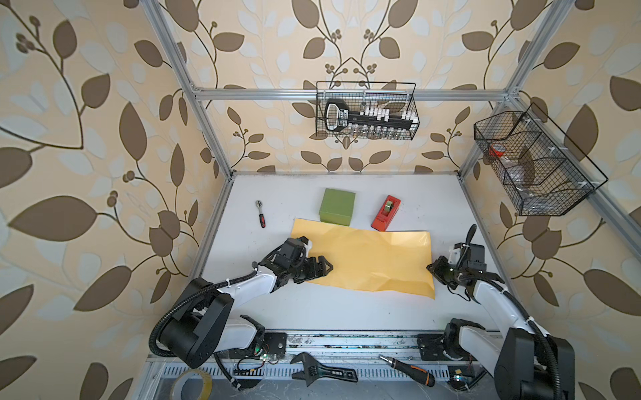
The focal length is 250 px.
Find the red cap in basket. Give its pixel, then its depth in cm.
(498, 151), 82.0 cm
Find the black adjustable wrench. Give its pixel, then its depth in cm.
(311, 370), 70.7 cm
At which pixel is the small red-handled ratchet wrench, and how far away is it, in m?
(259, 204), 1.092 m
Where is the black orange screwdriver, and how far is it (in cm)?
(413, 372), 69.4 cm
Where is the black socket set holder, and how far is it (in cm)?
(338, 116), 85.2 cm
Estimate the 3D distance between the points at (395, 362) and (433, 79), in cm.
94.8
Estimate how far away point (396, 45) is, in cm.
81.9
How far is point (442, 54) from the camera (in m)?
0.834
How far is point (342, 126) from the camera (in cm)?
89.3
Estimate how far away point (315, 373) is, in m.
0.704
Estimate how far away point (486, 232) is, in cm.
106.7
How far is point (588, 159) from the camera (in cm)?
62.5
